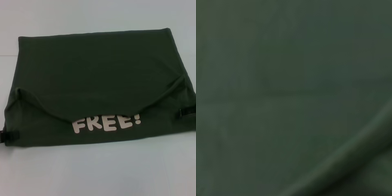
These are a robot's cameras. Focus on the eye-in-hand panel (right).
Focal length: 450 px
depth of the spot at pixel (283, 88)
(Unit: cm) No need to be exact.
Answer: 31
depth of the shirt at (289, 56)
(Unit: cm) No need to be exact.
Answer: 32
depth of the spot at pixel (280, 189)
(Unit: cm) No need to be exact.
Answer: 28
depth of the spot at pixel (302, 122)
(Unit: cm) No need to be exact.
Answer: 29
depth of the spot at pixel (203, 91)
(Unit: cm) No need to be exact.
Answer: 35
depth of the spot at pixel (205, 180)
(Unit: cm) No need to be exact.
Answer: 31
